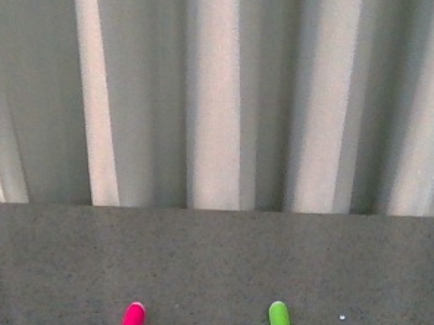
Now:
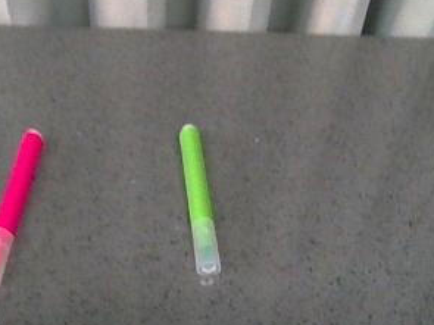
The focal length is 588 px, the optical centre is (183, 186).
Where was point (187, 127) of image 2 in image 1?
[276, 303]
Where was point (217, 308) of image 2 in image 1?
out of view
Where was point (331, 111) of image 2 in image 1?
[415, 290]
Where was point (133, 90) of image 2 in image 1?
[225, 267]
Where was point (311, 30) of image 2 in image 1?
[391, 212]
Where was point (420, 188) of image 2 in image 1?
out of view
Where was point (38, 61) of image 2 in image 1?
[142, 238]
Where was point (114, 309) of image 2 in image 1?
out of view
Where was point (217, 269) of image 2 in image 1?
out of view
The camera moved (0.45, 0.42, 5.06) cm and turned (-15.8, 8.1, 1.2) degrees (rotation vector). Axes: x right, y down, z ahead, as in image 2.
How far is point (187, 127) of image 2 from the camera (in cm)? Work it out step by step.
In image 1: (276, 303)
Lens distortion: small
Without the rotation = (276, 303) rotated by (15.8, -8.1, -1.2) degrees = (191, 138)
Shift in y = 138 - 127 = 11 px
Pixels from centre = 138 - 186 = -48 px
Depth = (focal length × move down - pixels from centre × move ahead) / shift = (588 × 0.42 - (-48) × 5.06) / 11 = (246.96 - (-242.88)) / 11 = 489.84 / 11 = 44.5 cm
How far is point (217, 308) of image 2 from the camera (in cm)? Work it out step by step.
In image 1: out of view, so can't triangulate
Depth ≈ 35.1 cm
